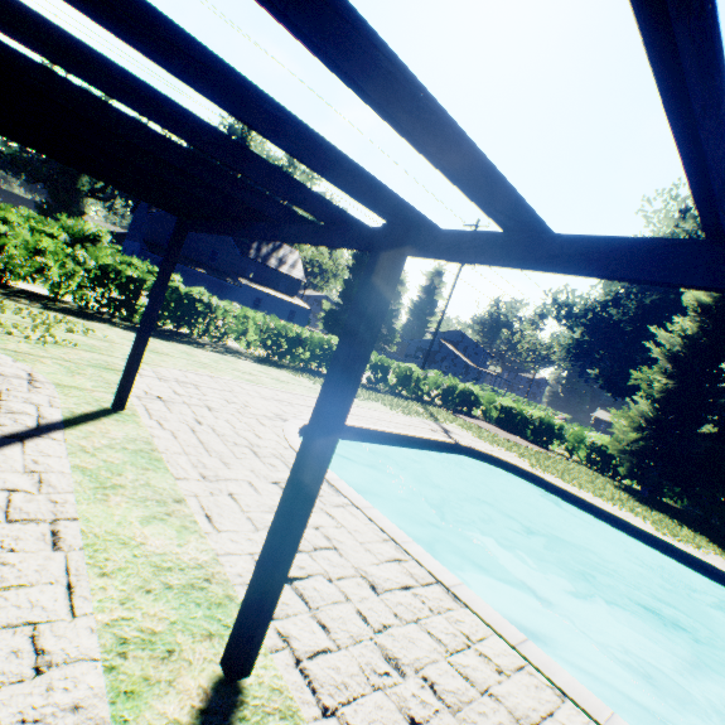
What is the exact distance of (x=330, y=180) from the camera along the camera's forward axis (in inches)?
83.8

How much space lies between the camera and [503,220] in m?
1.82

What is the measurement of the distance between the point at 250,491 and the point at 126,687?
284 cm

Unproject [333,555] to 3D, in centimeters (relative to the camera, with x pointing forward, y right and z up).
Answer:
(441, -31, -209)

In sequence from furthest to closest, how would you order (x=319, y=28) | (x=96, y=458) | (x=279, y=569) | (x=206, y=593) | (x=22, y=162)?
(x=22, y=162)
(x=96, y=458)
(x=206, y=593)
(x=279, y=569)
(x=319, y=28)

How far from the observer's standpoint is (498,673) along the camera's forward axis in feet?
11.5

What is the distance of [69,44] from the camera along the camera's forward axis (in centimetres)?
198

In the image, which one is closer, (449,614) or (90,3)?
(90,3)

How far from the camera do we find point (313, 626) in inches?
130

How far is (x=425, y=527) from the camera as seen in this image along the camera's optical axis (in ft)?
45.5

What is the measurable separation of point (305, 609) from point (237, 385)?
26.1ft

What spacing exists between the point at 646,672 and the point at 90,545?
39.6 feet

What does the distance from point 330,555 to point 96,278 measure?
41.2 feet

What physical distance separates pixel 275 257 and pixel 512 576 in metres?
51.7

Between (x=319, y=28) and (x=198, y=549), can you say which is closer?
(x=319, y=28)

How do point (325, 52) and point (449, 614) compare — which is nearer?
point (325, 52)

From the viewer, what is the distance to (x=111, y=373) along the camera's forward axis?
7866 mm

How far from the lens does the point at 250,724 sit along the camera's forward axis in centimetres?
238

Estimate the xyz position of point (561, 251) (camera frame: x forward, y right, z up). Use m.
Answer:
(1.68, 0.85, 0.47)

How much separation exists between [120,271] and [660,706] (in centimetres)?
1784

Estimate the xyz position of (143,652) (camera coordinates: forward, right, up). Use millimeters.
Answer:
(2591, -1369, -1812)

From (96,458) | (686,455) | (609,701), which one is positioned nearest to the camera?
(96,458)

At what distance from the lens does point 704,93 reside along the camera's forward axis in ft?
2.84
